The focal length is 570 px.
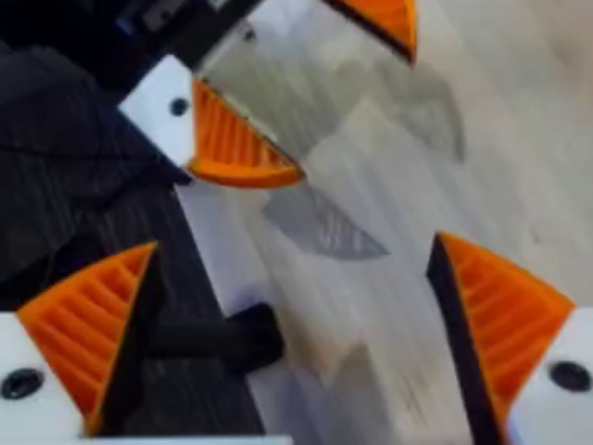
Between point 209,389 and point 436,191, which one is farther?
point 209,389

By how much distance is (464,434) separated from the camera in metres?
0.388

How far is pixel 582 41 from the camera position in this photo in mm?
418

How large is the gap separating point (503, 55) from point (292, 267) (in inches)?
9.06

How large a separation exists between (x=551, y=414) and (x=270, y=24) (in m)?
0.473

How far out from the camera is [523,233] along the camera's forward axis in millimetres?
403

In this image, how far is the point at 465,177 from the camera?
427mm

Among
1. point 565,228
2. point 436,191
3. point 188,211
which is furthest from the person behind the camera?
point 188,211

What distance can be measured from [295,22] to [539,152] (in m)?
0.240

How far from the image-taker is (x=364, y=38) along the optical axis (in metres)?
0.485

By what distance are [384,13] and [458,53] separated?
176 millimetres

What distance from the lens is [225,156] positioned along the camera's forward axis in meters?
0.279

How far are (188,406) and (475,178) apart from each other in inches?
46.15

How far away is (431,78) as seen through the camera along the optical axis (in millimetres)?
454

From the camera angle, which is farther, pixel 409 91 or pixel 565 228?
pixel 409 91

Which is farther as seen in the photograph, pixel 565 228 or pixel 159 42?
pixel 565 228

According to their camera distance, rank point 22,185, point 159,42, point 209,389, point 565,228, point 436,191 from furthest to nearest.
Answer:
point 22,185, point 209,389, point 436,191, point 565,228, point 159,42

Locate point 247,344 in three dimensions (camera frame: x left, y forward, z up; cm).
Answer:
(3.7, 43.0, -9.2)

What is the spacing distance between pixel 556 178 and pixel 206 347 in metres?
0.277

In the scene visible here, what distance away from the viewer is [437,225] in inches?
16.79

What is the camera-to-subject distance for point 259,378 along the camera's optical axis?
450 millimetres

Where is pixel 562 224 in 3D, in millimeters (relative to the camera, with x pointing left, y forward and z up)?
(-183, 396, -1)

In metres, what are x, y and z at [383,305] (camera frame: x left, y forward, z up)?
(-0.065, 0.428, -0.062)
